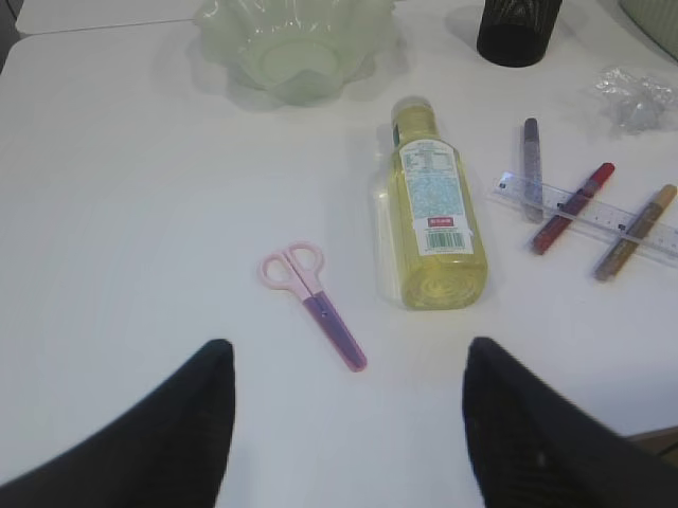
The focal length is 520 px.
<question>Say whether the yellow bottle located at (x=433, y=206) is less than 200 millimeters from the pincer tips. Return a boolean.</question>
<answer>False</answer>
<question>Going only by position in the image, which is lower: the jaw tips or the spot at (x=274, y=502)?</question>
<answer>The spot at (x=274, y=502)</answer>
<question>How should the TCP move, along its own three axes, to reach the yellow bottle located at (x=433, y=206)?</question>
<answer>65 millimeters right / 45 millimeters down / 267 millimeters forward</answer>
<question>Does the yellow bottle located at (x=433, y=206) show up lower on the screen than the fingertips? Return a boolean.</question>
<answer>False</answer>
